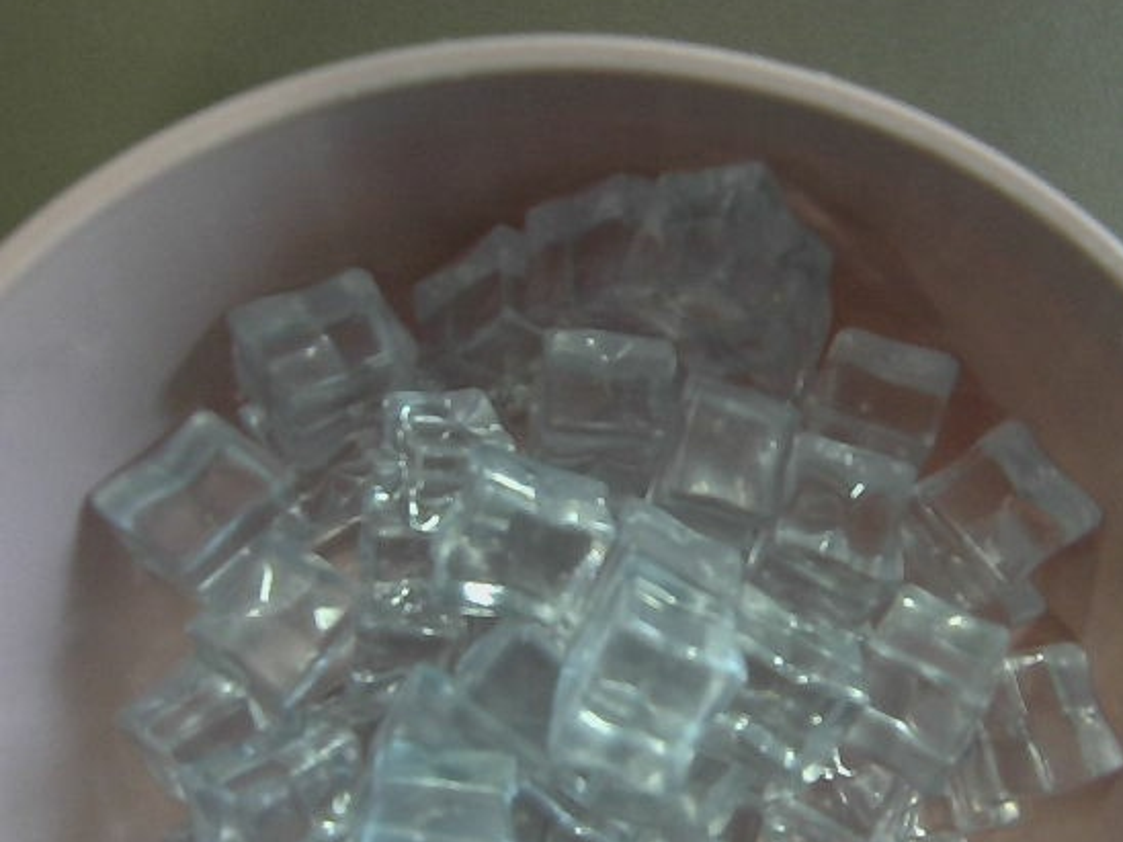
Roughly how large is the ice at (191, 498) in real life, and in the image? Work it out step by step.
Actual span ≈ 2.6 cm
Opposite edges: (132, 552), (254, 443)
Span in pixels = √((254 - 132)² + (552 - 443)²) = 164 px
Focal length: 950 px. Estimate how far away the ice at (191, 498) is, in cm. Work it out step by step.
Distance from the camera = focal length × actual span / span in pixels = 950 × 2.6 / 164 = 15.1 cm
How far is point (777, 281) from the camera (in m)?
0.14
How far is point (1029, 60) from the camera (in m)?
0.20
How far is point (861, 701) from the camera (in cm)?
16.0
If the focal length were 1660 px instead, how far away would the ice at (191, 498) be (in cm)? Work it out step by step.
Distance from the camera = focal length × actual span / span in pixels = 1660 × 2.6 / 164 = 26.3 cm
